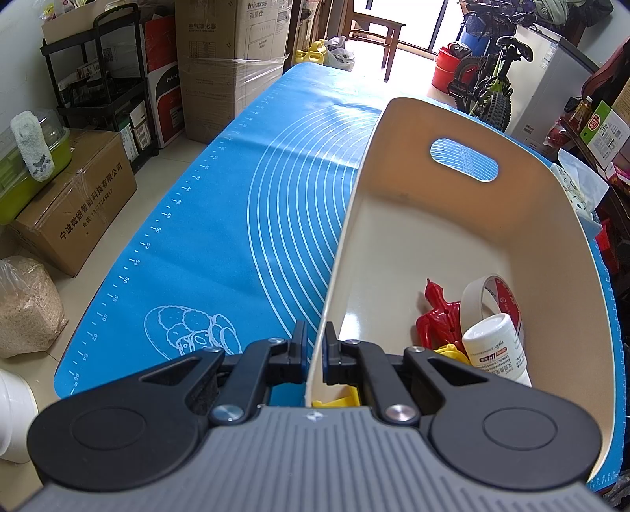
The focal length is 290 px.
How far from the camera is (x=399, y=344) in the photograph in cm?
23.3

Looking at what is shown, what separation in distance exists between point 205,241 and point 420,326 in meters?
0.210

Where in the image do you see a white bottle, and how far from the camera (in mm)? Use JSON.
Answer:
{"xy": [495, 351], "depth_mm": 169}

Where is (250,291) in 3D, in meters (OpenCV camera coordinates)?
(-0.055, 0.029, 0.245)

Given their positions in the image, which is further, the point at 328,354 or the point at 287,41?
the point at 287,41

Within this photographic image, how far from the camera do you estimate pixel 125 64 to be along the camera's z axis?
0.689 metres

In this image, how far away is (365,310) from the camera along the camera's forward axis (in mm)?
247

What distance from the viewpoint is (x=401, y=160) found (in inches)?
11.64

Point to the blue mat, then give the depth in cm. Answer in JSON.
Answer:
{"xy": [236, 221], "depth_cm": 28.4}

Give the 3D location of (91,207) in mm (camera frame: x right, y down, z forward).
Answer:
(-666, -148, 679)

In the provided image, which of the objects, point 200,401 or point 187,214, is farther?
point 187,214

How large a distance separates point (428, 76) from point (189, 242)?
2580 mm

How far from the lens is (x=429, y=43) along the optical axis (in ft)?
7.742

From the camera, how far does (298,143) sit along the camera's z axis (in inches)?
14.65

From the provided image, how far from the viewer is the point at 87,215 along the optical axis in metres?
0.669

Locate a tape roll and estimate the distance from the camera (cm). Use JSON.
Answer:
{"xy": [492, 292], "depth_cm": 23.0}

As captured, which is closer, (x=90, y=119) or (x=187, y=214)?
(x=187, y=214)

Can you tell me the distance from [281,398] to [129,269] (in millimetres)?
180

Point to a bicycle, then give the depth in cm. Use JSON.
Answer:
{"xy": [488, 83], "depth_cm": 81.4}

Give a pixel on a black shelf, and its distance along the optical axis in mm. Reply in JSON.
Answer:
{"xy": [99, 87], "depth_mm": 648}

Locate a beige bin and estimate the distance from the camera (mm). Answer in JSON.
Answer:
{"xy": [465, 236], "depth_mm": 317}

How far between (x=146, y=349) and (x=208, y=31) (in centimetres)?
93.7

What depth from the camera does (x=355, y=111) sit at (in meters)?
0.449
